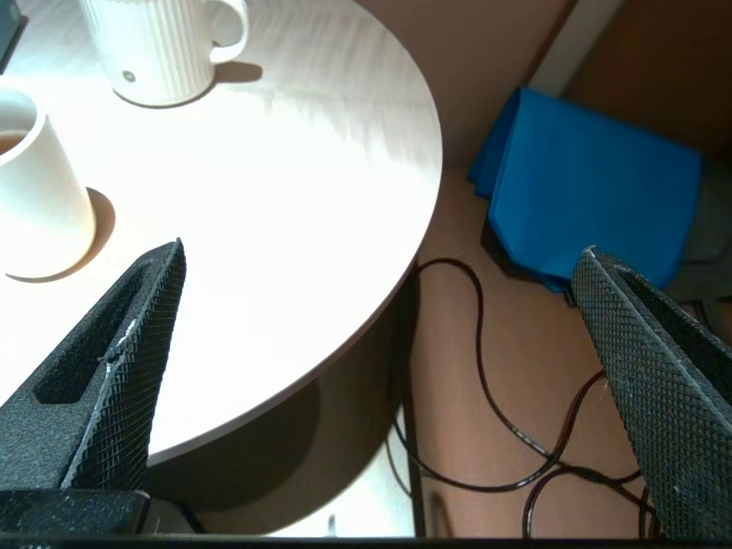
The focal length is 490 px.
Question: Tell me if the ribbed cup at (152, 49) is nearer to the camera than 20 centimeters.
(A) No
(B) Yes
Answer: A

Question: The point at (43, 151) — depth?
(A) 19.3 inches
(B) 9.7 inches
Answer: B

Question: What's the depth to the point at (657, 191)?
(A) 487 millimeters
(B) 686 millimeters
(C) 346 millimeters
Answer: B

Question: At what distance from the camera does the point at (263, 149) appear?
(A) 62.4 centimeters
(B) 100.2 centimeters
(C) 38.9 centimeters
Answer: C

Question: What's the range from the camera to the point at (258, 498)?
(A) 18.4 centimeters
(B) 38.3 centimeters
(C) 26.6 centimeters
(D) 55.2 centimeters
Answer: D

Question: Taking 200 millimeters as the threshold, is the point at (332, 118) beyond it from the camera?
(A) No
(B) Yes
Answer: B

